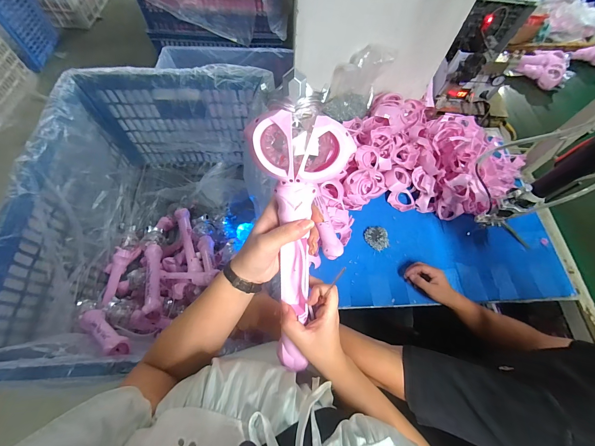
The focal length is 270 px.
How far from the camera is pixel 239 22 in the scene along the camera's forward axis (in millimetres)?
1516

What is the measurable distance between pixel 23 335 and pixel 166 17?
1710 mm

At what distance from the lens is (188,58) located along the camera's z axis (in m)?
1.581

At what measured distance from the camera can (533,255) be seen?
2.510 feet

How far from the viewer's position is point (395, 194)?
0.814m

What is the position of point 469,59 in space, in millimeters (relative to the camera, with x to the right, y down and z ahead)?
(510, -485, 802)

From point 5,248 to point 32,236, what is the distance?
67 millimetres

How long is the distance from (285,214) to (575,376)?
49.4 centimetres

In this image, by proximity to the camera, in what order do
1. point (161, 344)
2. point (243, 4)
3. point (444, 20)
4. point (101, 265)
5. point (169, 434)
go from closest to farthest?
point (169, 434)
point (161, 344)
point (444, 20)
point (101, 265)
point (243, 4)

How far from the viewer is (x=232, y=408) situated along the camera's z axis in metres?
0.247

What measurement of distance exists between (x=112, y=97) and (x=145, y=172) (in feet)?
1.087

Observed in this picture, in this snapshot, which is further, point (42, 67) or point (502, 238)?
point (42, 67)

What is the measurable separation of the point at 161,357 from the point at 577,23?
6.172ft

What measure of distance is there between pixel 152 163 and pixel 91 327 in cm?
73.0

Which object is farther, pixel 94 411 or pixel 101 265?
pixel 101 265

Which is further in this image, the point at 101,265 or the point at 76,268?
the point at 101,265

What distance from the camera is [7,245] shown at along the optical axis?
1.971ft

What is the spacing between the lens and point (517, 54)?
787 mm

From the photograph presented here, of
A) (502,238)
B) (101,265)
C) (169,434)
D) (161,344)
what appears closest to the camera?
(169,434)

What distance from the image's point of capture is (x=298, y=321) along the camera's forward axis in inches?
13.65

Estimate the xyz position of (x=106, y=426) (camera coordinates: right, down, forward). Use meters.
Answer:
(-0.126, 0.134, 0.178)

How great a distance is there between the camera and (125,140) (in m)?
1.049

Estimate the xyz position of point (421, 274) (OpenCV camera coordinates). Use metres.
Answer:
(0.315, 0.130, 0.684)
